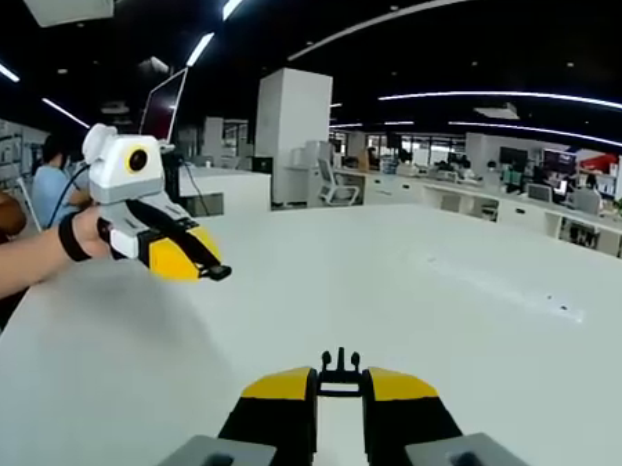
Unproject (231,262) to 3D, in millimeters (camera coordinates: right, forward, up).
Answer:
(-118, 420, -42)

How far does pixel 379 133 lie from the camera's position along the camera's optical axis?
5245 mm

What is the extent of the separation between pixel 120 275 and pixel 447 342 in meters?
0.409

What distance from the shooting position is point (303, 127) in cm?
496.5

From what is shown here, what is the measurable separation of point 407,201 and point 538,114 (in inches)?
157.25

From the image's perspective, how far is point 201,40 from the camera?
3.272 m

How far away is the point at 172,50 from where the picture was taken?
11.435ft

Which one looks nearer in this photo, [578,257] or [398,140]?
[578,257]

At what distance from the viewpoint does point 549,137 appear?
12.933 feet

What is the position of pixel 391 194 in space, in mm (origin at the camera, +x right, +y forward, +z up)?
(848, 2989, 415)

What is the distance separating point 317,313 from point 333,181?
3.374 meters

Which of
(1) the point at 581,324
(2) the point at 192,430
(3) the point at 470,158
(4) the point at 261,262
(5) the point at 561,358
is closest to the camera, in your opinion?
(2) the point at 192,430

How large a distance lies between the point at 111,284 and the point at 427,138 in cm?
541.4

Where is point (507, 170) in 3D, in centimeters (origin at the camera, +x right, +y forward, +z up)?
(360.3, 442.8, 120.4)

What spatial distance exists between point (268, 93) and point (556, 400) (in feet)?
18.760

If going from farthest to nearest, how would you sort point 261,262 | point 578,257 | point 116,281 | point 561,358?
point 578,257 > point 261,262 > point 116,281 > point 561,358

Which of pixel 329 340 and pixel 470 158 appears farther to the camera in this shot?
pixel 470 158

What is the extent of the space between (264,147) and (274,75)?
4.582 ft

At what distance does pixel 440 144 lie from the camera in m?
4.781

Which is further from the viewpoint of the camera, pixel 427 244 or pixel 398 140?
pixel 398 140

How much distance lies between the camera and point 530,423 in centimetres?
12.3

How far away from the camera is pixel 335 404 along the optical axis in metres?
0.168

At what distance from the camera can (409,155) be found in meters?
4.805
